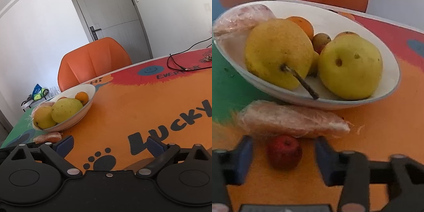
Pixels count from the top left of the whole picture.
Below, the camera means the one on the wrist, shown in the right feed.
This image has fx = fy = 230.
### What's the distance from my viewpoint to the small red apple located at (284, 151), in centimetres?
15.0

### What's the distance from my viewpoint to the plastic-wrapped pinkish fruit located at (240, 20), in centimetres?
19.6

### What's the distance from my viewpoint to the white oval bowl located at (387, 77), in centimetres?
22.4

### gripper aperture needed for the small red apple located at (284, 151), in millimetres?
25

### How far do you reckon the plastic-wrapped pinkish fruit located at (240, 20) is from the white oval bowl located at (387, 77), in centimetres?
15.5

